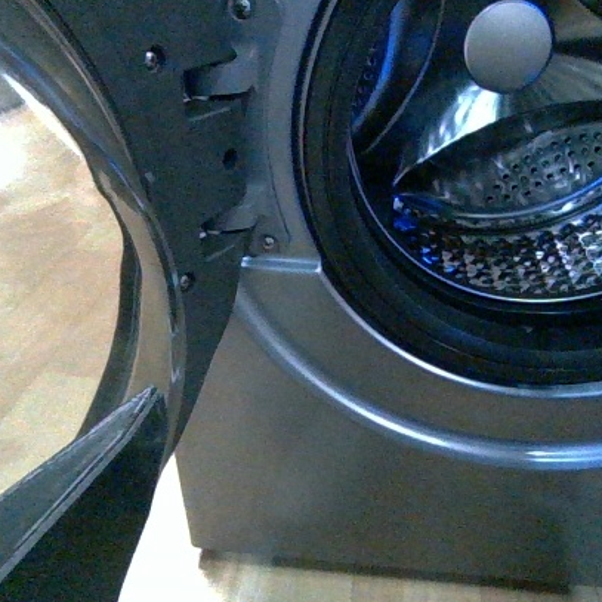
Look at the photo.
Tell me the distance from the viewpoint to the machine at (361,454). I need it in cm.
=> 50.5 cm
As the gripper's camera sees it, which way, up or down, to aim at the machine at (361,454)?
=> down
